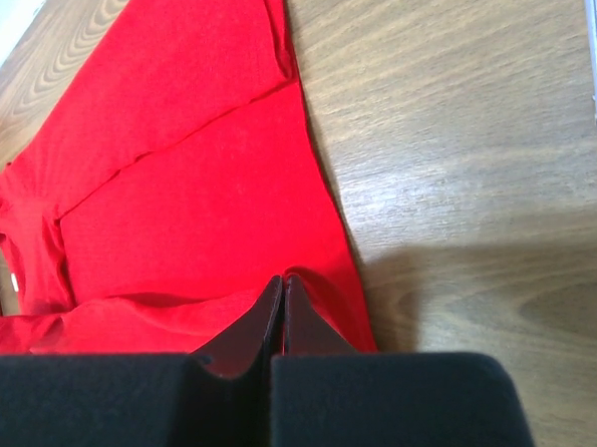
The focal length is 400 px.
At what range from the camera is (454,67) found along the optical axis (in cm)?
14.9

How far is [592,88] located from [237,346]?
0.13 m

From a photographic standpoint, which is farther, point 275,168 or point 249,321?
point 275,168

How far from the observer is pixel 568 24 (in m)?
0.12

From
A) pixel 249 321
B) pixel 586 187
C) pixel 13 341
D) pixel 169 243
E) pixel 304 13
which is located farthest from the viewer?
pixel 13 341

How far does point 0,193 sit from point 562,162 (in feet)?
2.15

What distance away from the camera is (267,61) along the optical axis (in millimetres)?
204

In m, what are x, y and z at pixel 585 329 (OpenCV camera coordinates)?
(0.098, 0.036, 0.132)

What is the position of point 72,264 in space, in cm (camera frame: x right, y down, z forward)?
(-24.9, 4.5, 43.2)

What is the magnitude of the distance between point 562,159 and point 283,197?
129mm

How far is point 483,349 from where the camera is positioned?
0.15 metres

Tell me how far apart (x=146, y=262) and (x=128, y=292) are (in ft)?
0.17

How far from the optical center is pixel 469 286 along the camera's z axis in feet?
0.51

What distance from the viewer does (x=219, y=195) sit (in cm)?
25.3

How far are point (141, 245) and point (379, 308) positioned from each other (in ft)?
0.72

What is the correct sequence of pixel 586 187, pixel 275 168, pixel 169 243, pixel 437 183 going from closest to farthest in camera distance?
pixel 586 187 < pixel 437 183 < pixel 275 168 < pixel 169 243

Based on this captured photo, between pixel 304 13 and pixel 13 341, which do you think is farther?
pixel 13 341

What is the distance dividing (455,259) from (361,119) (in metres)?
0.07

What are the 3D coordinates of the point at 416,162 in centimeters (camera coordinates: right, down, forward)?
(4.9, -2.5, 16.4)

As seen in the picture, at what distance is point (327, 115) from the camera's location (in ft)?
0.62

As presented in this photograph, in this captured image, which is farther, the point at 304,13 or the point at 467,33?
the point at 304,13

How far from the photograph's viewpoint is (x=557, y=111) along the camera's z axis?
0.424 feet

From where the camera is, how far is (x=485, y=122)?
144mm
